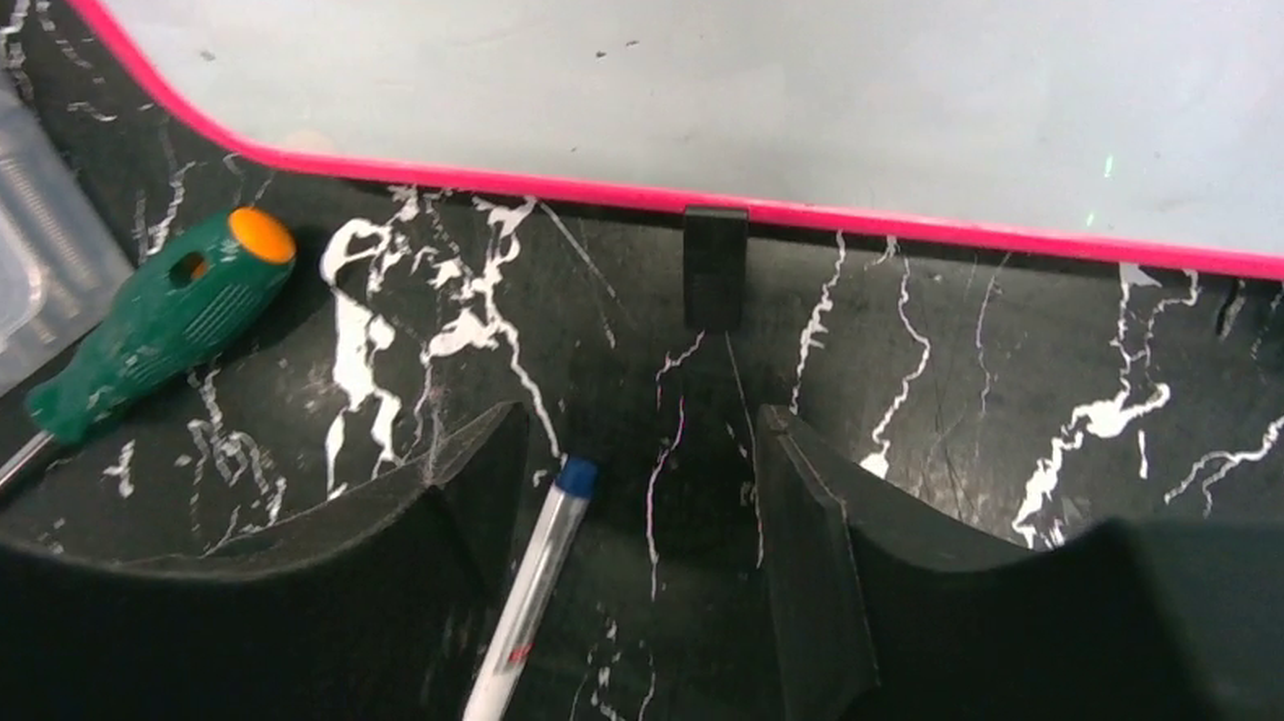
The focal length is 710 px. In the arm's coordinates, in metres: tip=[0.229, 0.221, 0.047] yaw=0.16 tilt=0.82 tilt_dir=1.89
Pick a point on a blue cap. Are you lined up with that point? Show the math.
Blue cap: pixel (573, 484)
Going straight down, the gripper lands at: (663, 397)
Gap right in the picture ≈ -0.022 m
Gap up in the picture ≈ -0.022 m
Picture right, in the arm's axes = (cos(yaw), sin(yaw)) = (cos(0.16), sin(0.16)) = (0.987, 0.159)
Picture up, in the arm's axes = (-sin(yaw), cos(yaw)) = (-0.159, 0.987)
Move = gap right × picture right + gap up × picture up = -0.022 × (0.987, 0.159) + (-0.022) × (-0.159, 0.987) = (-0.018, -0.025) m
Goal = tip + move = (0.229, 0.221) + (-0.018, -0.025) = (0.211, 0.196) m
Distance to move = √((-0.018)² + (-0.025)²) = 0.031 m
Lined up (within 0.02 m)? 0.031 ≥ 0.02, so no
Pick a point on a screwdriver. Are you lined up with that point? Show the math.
Screwdriver: pixel (199, 290)
Going straight down, the gripper lands at: (663, 397)
Gap right in the picture ≈ -0.108 m
Gap up in the picture ≈ 0.028 m
Picture right, in the arm's axes = (cos(yaw), sin(yaw)) = (cos(0.16), sin(0.16)) = (0.987, 0.159)
Picture up, in the arm's axes = (-sin(yaw), cos(yaw)) = (-0.159, 0.987)
Move = gap right × picture right + gap up × picture up = -0.108 × (0.987, 0.159) + 0.028 × (-0.159, 0.987) = (-0.111, 0.010) m
Goal = tip + move = (0.229, 0.221) + (-0.111, 0.010) = (0.118, 0.231) m
Distance to move = √((-0.111)² + 0.010²) = 0.111 m
Lined up (within 0.02 m)? 0.111 ≥ 0.02, so no
